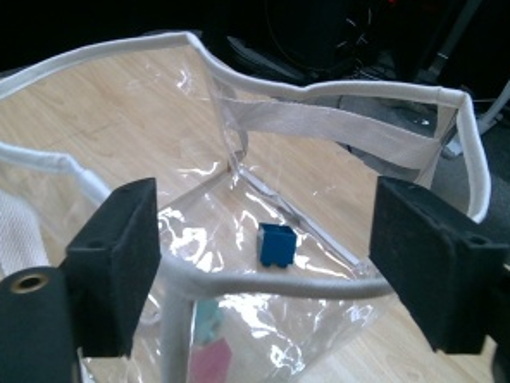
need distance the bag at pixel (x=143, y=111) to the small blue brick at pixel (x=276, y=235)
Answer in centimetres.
Approximately 25 centimetres.

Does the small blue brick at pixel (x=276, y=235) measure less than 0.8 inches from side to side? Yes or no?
no

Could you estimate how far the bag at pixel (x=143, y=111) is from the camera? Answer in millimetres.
That's 479 millimetres.

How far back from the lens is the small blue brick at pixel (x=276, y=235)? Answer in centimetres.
Roughly 34 centimetres from the viewpoint.

